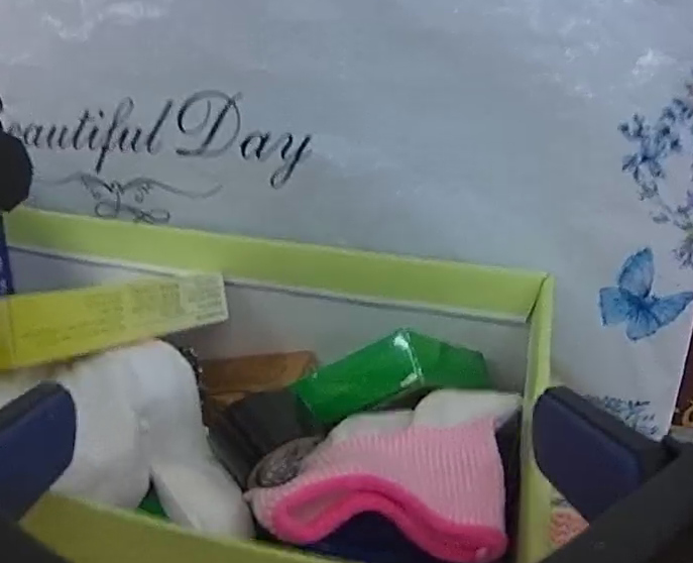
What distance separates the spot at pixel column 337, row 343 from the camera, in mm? Looks like 302 millimeters.
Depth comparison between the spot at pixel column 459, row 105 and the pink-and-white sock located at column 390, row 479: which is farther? The spot at pixel column 459, row 105 is further.
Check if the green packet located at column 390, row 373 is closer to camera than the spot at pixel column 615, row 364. Yep
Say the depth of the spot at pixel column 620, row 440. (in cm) Roughly 10.5 centimeters.
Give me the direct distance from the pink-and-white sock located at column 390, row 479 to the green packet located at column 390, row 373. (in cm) I get 6.7 centimeters.
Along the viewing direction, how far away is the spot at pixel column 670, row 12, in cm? 23.4 centimeters or so.
